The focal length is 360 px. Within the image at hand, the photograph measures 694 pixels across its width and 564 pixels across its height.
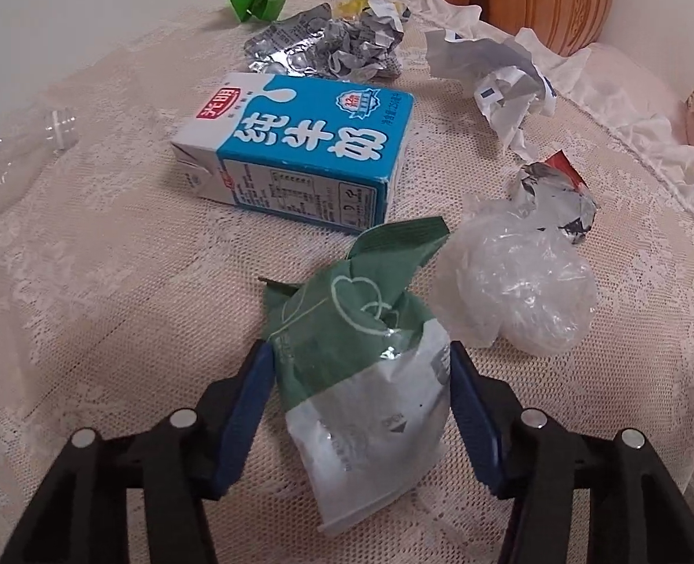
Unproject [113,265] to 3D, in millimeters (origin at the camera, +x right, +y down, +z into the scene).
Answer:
(-123, -7, 159)

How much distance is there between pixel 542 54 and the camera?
25.9 cm

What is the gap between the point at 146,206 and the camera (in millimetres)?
175

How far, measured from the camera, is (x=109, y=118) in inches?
8.12

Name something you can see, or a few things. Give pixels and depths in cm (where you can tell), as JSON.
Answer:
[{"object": "clear plastic bag", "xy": [520, 282]}, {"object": "blue milk carton", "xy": [300, 149], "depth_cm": 13.7}, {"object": "lace-covered table", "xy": [74, 306]}, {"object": "clear bottle", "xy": [16, 149]}]

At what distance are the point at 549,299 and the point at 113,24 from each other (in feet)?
1.413

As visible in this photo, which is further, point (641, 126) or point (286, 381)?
point (641, 126)

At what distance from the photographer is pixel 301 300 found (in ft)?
0.409

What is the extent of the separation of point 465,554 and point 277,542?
0.075 metres

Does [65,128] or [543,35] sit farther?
[543,35]

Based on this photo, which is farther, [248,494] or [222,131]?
[222,131]

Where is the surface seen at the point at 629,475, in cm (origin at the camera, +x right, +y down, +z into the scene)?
(6.1, 4.3, 5.1)

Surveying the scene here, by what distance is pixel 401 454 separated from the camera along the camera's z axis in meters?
0.104

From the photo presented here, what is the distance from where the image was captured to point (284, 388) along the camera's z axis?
115mm

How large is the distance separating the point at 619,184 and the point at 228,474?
0.921 ft

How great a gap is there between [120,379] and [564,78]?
39.6cm

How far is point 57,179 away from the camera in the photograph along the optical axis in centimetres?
18.2

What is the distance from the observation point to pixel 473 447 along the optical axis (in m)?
0.084
